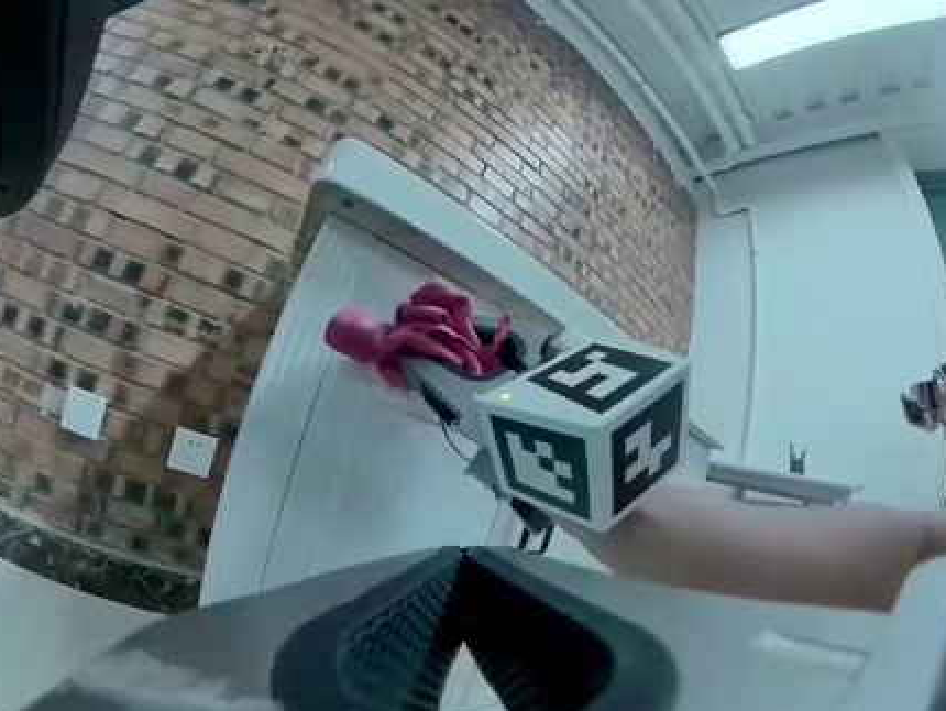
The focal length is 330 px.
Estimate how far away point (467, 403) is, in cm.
20.9
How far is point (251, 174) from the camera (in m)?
0.602
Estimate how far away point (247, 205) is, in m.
0.603
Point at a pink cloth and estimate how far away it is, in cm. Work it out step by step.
Pixel: (430, 324)
Edges: (331, 346), (508, 322)
Size in the image = √((508 − 331)² + (346 − 322)²) = 179 px
Physical size ≈ 13.6 cm
Distance from the camera = focal length × physical size / size in the image = 330 × 13.6 / 179 = 25.1 cm
